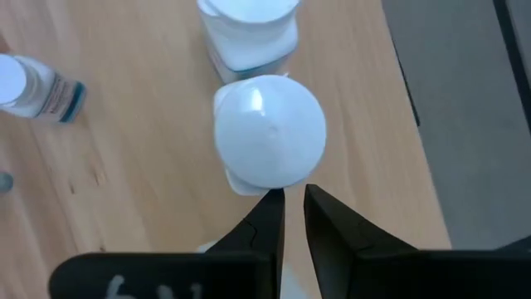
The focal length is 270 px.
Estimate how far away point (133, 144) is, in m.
0.301
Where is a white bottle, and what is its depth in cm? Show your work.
Position in the image: (39, 95)
Edges: (36, 117), (43, 64)
Apparent size = √((43 - 36)² + (117 - 64)²) = 53 px
Real size ≈ 4.6 cm
Depth = focal length × real size / apparent size = 270 × 4.6 / 53 = 23.4 cm
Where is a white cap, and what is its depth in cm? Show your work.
Position in the image: (13, 75)
Edges: (14, 58), (14, 100)
Apparent size = 100 - 58 = 42 px
Real size ≈ 3.3 cm
Depth = focal length × real size / apparent size = 270 × 3.3 / 42 = 21.2 cm
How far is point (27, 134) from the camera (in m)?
0.283
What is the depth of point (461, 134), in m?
1.247
